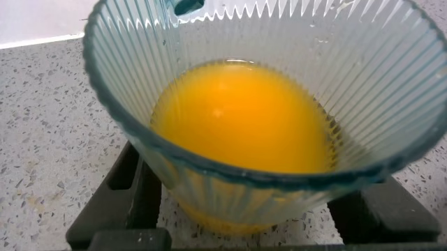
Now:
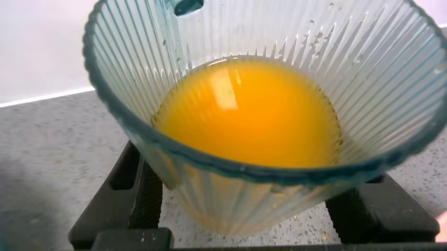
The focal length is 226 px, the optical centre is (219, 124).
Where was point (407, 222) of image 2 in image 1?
on the gripper
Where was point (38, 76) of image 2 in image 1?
out of view
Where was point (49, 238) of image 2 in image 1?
out of view
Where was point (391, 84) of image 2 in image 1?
moved
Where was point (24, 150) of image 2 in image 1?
out of view
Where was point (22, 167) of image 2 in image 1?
out of view
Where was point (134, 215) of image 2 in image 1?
on the gripper
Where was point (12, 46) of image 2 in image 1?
out of view
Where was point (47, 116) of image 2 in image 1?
out of view
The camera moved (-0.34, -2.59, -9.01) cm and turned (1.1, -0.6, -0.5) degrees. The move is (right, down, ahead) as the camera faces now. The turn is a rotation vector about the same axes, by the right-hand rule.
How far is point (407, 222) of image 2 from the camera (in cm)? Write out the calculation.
In image 1: it moves with the camera, so can't triangulate
Depth: about 6.4 cm
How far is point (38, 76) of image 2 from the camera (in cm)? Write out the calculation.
In image 1: out of view, so can't triangulate
Depth: about 26.3 cm
